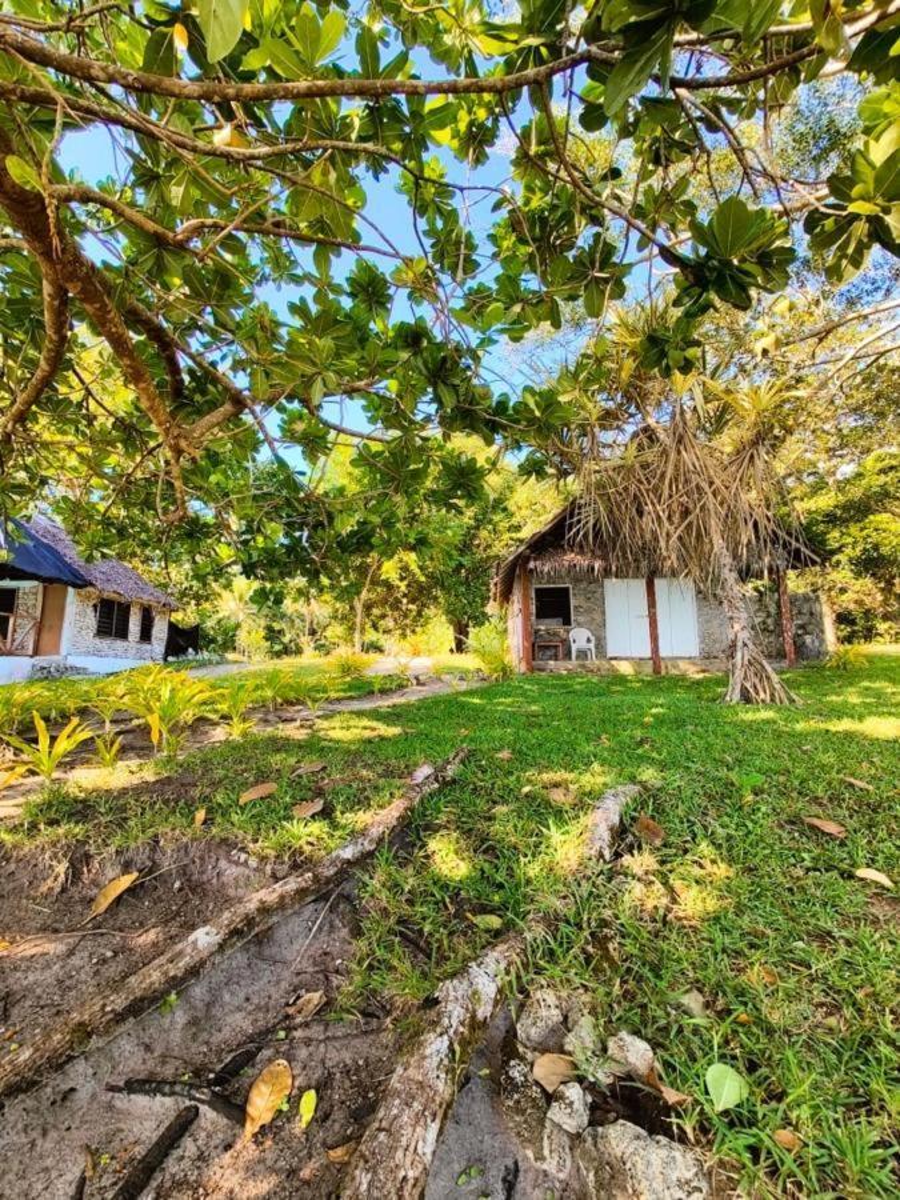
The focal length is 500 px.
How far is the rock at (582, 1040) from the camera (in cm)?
128.0
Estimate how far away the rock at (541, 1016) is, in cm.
135.1
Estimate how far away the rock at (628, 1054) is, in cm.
121.9
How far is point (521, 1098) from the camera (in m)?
1.202
